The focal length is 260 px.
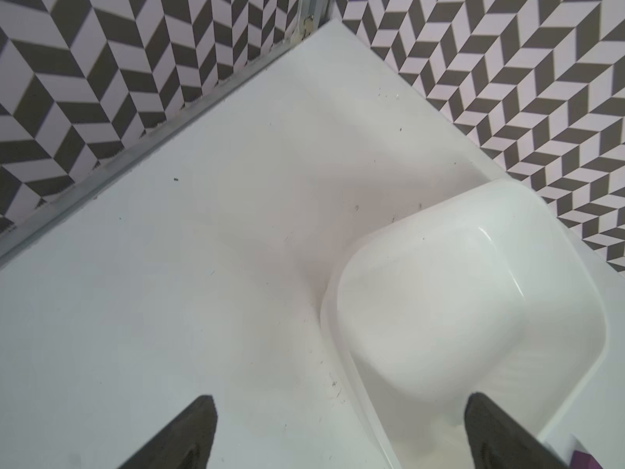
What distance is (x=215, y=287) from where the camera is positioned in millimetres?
204

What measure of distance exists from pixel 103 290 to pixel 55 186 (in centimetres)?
10.6

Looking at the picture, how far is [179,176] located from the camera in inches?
9.19

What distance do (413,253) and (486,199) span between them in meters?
0.121

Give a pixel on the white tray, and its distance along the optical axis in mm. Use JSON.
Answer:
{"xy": [458, 305], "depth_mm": 254}

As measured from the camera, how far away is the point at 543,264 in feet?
0.921

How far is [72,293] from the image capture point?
182 mm

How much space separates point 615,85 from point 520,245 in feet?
0.556

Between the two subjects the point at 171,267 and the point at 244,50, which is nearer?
the point at 171,267

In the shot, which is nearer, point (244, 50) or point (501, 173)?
point (244, 50)

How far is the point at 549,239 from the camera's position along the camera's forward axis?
0.281 meters

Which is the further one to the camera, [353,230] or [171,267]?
[353,230]

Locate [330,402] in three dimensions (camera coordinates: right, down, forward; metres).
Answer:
(0.014, 0.120, 0.193)

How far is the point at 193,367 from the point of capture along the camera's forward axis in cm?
18.0

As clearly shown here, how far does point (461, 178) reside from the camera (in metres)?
0.332

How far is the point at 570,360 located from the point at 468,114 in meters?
0.287

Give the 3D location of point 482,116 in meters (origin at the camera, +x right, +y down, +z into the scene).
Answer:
(0.222, -0.143, 0.339)

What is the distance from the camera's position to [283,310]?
20.9 cm
